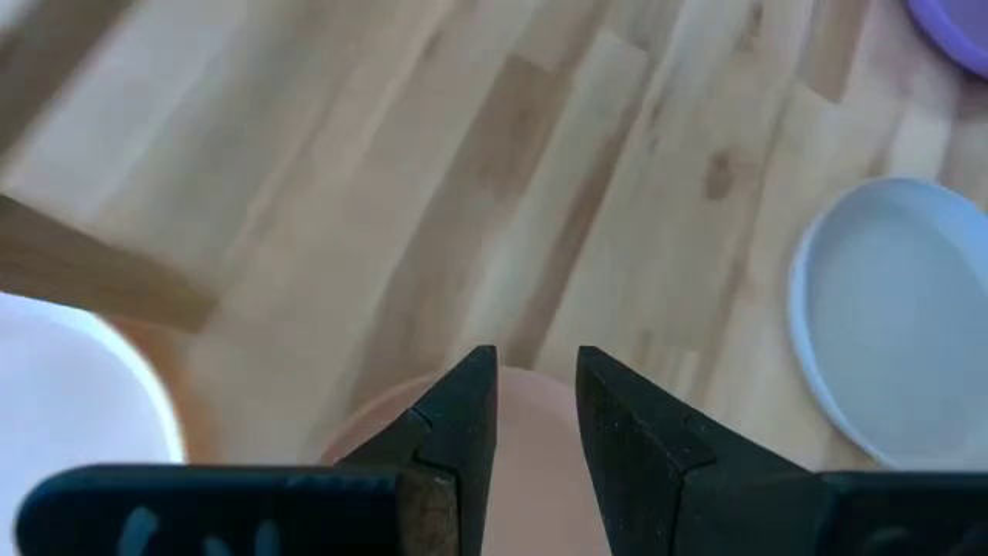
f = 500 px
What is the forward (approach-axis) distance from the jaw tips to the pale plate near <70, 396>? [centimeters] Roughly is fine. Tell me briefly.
Roughly 9 cm ahead of the tips.
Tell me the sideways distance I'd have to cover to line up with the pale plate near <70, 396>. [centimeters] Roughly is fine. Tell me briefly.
Something like 20 cm to the left.
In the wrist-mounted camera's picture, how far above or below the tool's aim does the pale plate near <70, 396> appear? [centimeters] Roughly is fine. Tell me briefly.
Shift 7 cm down to line up.
